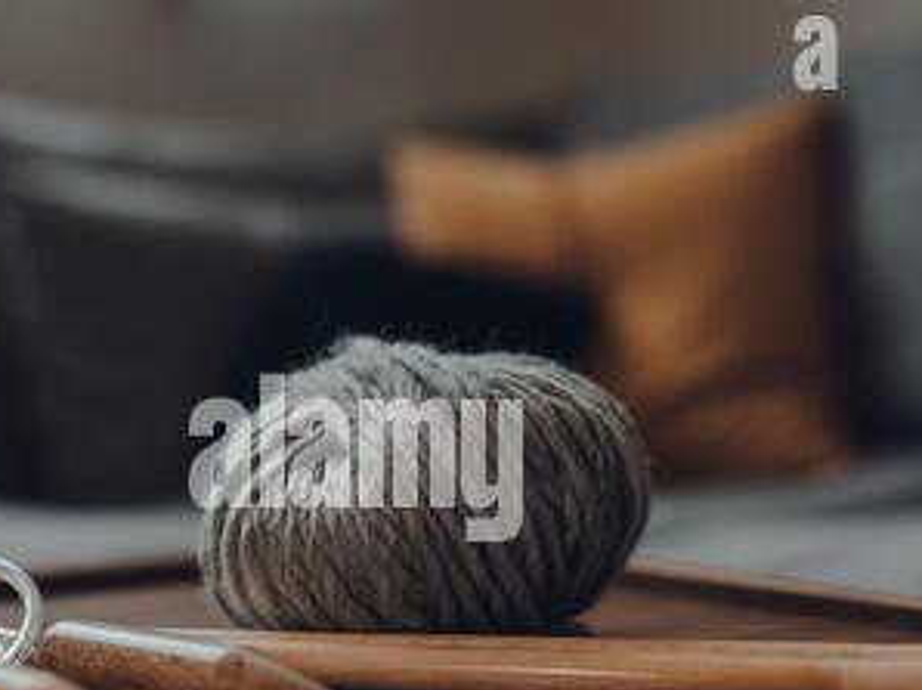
Taking its longest dimension, the ball of grey yarn measures about 120 millimetres.
